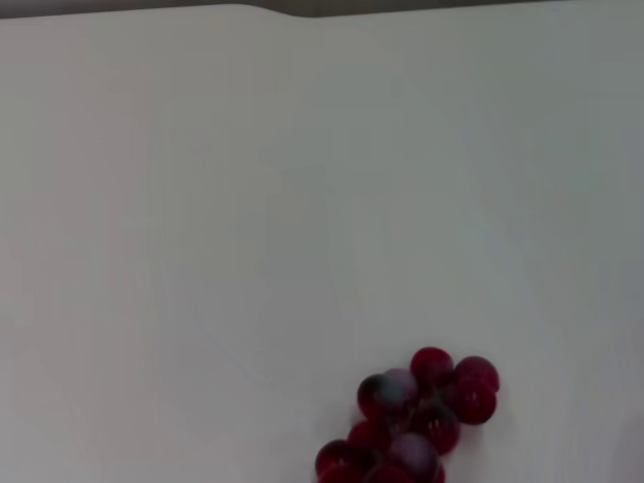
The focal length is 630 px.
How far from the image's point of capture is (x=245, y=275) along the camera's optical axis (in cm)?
31.3

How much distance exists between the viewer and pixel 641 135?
1.302 feet

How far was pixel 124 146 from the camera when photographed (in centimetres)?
37.0

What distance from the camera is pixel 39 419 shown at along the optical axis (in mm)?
262

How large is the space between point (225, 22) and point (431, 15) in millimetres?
152

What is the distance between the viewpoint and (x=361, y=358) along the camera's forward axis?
0.285m

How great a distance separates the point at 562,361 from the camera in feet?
0.949

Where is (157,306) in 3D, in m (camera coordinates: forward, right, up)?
(0.299, -0.078, -0.031)

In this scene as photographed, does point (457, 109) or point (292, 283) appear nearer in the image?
point (292, 283)

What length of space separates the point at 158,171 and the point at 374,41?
0.189 metres

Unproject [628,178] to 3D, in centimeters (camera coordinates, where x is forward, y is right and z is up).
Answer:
(37.2, 17.8, 3.7)

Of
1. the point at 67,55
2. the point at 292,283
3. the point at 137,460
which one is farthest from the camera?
the point at 67,55

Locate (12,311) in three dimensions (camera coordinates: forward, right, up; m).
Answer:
(0.295, -0.144, -0.033)

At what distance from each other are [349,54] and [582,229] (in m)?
0.198

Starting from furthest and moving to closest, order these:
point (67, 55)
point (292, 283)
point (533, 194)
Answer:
point (67, 55) → point (533, 194) → point (292, 283)

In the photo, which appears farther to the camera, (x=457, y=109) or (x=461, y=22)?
(x=461, y=22)

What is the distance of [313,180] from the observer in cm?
35.8

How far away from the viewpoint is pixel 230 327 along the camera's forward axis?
293mm

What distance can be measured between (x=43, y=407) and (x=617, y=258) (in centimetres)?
28.6

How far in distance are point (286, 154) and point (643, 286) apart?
0.668ft

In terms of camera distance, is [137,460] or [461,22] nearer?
[137,460]

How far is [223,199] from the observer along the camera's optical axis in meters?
0.346

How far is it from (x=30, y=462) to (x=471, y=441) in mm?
178
